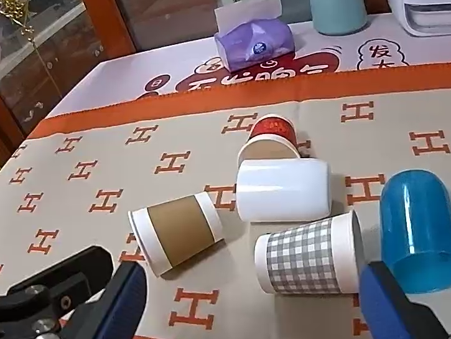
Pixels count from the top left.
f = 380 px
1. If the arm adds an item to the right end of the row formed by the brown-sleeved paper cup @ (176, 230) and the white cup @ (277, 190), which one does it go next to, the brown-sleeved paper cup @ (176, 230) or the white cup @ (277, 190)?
The white cup
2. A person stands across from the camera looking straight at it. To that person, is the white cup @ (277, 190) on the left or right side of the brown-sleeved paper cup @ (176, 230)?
Left
